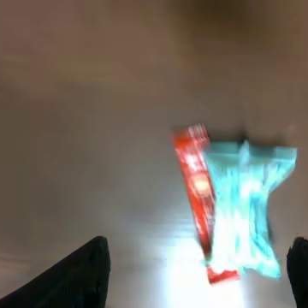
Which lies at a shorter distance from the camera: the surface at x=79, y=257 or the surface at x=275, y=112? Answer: the surface at x=79, y=257
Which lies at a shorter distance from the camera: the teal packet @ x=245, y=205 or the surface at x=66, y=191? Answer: the teal packet @ x=245, y=205
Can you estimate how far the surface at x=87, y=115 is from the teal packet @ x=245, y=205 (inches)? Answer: 7.5 inches
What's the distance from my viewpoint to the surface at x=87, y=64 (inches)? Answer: 11.8 inches
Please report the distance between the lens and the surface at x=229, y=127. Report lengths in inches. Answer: 11.2 inches
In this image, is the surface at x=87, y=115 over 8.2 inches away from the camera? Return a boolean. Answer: true
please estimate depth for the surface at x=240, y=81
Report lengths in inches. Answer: 11.0 inches
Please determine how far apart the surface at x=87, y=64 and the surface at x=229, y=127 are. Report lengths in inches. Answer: 6.4 inches
